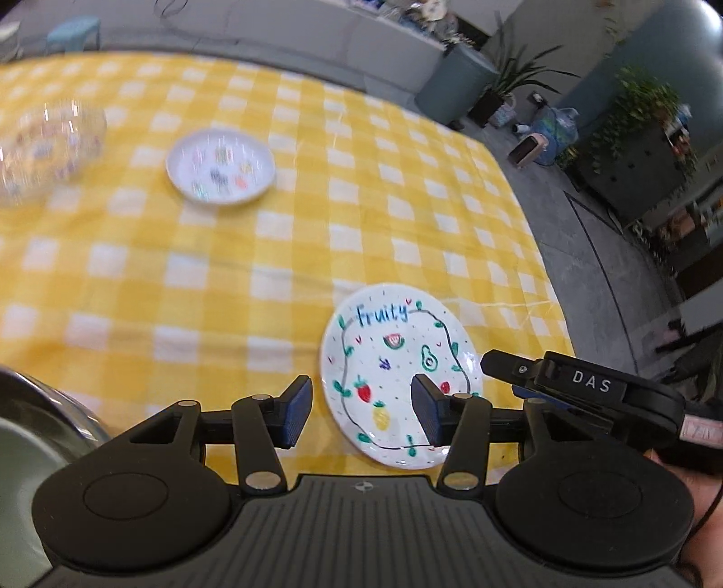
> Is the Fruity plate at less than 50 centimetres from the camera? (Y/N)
Y
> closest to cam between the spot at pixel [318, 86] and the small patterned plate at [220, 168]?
The small patterned plate at [220, 168]
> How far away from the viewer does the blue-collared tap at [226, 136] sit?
I'd need a view that shows the blue-collared tap, and this one doesn't.
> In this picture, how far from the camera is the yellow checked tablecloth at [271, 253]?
Around 25 centimetres
